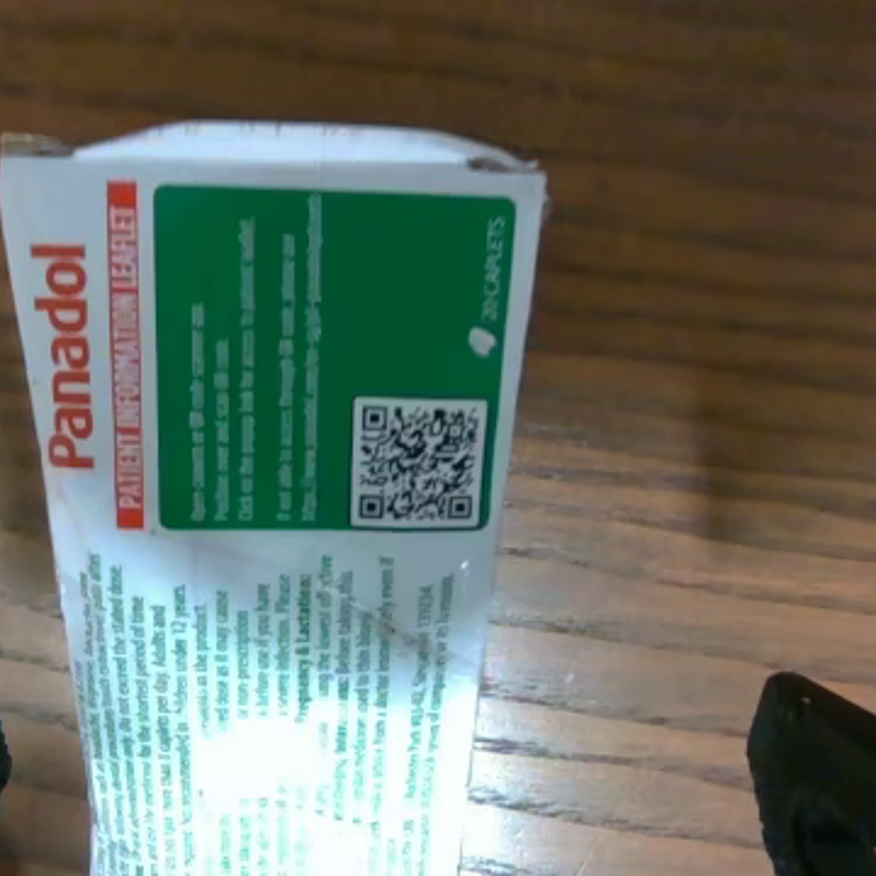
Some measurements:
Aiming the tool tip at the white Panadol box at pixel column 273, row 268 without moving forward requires 0.7cm to the left and 5.4cm up.
